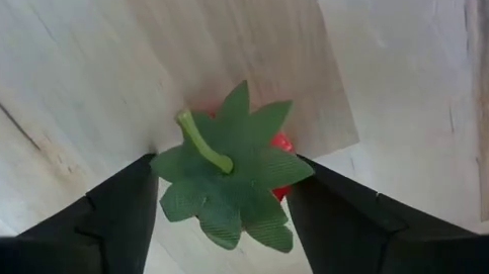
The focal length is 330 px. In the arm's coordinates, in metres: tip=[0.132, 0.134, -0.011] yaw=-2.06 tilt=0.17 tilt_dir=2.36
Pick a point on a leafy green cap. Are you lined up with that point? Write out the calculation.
Leafy green cap: at (179, 177)
Spot straight below the gripper: (228, 170)
Gap right in the picture ≈ -0.014 m
Gap up in the picture ≈ 0.012 m (measured parallel to the ground, though from here the point appears below the landing spot)
Picture right, in the arm's axes = (cos(yaw), sin(yaw)) = (cos(-2.06), sin(-2.06)) = (-0.470, -0.883)
Picture up, in the arm's axes = (-sin(yaw), cos(yaw)) = (0.883, -0.470)
Move = gap right * picture right + gap up * picture up = -0.014 * (-0.470, -0.883) + 0.012 * (0.883, -0.470) = (0.017, 0.007) m
New position = tip + move = (0.132, 0.134) + (0.017, 0.007) = (0.149, 0.141) m
Length of the move = sqrt(0.017^2 + 0.007^2) = 0.018 m
Lined up (within 0.02 m)? 0.018 < 0.02, so yes
